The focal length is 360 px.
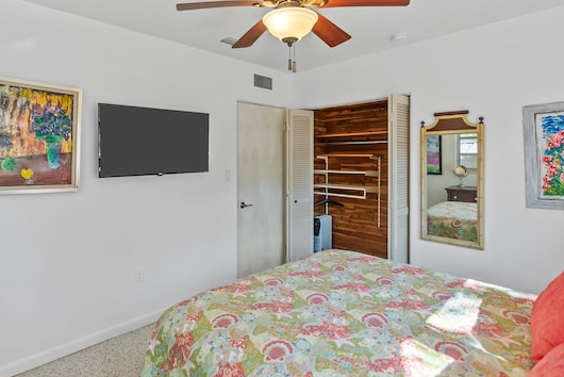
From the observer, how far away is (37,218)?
2.39 metres

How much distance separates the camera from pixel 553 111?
262 cm

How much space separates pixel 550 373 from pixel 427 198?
250 cm

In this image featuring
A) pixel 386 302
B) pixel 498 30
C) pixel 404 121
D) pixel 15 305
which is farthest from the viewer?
pixel 404 121

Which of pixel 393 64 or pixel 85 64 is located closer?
pixel 85 64

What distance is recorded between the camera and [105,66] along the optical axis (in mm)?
2712

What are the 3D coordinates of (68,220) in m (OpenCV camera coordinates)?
(-1.56, 0.24, 2.55)

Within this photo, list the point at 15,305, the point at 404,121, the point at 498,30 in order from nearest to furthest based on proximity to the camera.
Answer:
the point at 15,305 < the point at 498,30 < the point at 404,121

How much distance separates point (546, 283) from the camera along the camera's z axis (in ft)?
8.89

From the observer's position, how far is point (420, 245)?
3.35 m

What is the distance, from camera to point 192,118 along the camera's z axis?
321 cm

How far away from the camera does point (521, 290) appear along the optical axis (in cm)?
281

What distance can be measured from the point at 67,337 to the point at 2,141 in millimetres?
1459

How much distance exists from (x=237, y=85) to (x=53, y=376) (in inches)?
114

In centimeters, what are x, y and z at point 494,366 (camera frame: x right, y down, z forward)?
(73, 61, 128)

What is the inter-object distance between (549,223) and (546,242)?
14cm

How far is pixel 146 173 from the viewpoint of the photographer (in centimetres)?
291

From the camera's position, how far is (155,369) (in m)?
1.64

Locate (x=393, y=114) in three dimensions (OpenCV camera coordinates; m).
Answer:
(0.99, -0.66, 3.23)

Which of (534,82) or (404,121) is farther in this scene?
(404,121)

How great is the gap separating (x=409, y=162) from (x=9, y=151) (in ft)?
10.3

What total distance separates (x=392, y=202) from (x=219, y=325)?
2.19 m
